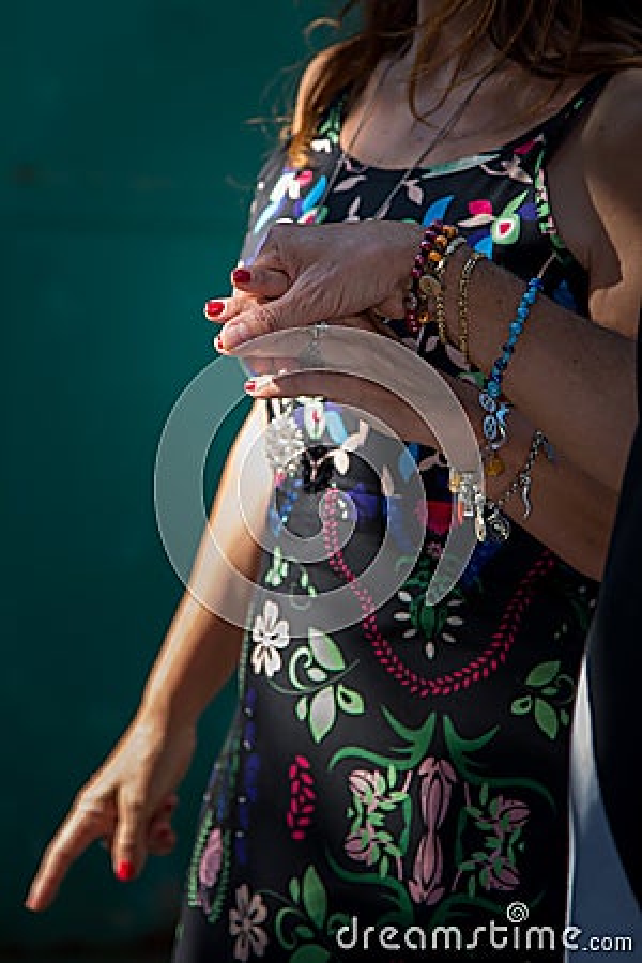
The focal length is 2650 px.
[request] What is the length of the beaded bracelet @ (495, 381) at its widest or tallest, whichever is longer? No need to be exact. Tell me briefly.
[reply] Judging from the image, the beaded bracelet @ (495, 381) is about 3 inches long.
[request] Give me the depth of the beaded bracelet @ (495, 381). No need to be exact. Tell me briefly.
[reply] Along the camera's viewing axis, the beaded bracelet @ (495, 381) is 44 inches out.
